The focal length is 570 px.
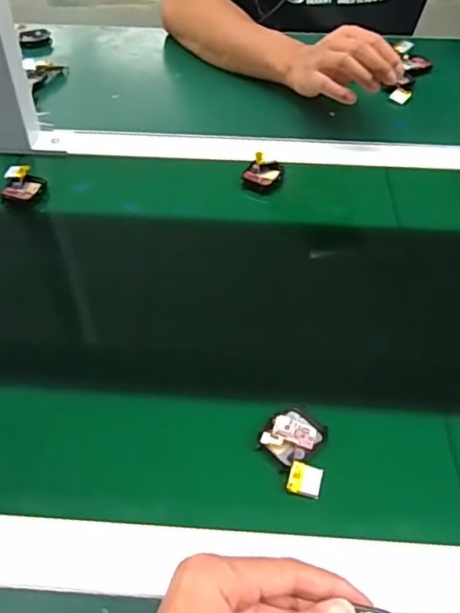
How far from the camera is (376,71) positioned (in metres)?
0.59

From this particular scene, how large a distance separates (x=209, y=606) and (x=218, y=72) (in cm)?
69.2

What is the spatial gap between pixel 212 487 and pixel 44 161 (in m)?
0.40

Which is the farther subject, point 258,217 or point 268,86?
point 268,86

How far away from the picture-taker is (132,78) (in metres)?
0.79

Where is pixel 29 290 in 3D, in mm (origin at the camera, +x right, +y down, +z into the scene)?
(-260, -21, 734)

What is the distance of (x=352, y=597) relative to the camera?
31.0cm

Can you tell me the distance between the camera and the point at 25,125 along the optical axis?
614 millimetres

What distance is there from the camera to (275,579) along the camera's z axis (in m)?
0.30

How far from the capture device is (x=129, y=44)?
0.82 meters

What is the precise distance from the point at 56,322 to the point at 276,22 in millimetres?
587

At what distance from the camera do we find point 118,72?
2.582 feet

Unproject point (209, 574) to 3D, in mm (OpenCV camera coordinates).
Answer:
(-10, 131, 287)

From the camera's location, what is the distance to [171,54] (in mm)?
815

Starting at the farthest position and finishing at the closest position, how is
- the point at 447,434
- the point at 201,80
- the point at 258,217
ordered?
the point at 201,80
the point at 258,217
the point at 447,434

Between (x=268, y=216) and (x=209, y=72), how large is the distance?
312 mm

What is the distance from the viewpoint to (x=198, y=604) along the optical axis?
280 millimetres

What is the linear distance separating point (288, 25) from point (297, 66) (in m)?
0.30

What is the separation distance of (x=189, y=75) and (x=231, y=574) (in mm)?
685

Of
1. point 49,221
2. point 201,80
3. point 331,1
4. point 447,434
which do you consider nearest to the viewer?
point 447,434

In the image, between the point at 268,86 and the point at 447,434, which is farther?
the point at 268,86

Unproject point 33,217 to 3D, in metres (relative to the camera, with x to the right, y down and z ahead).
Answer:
(-0.242, -0.109, 0.693)

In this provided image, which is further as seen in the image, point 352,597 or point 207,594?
point 352,597
